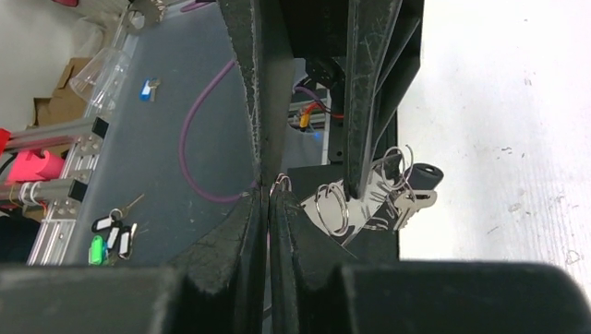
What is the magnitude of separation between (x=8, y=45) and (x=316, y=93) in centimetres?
235.1

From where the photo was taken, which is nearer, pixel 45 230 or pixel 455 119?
pixel 455 119

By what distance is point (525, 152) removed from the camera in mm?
408

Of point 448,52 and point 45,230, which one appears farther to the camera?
point 45,230

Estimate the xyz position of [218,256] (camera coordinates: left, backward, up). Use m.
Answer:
(0.016, -0.084, -0.019)

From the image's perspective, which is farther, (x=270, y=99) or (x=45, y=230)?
(x=45, y=230)

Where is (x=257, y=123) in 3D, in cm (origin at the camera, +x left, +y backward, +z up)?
(1.4, -14.4, 1.6)

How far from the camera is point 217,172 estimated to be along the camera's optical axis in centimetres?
55.7

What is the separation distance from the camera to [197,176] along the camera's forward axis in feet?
1.873

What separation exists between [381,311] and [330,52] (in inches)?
6.90

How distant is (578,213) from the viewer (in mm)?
369

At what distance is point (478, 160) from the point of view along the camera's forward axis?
42.4 cm

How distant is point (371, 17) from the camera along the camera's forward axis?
0.433 ft

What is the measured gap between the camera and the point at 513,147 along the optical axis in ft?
1.361

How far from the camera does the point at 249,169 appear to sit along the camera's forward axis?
0.535 metres

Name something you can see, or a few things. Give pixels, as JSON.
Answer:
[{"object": "keyring", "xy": [332, 206]}]

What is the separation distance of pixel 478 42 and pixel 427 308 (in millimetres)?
518

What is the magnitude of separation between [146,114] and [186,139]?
121 millimetres
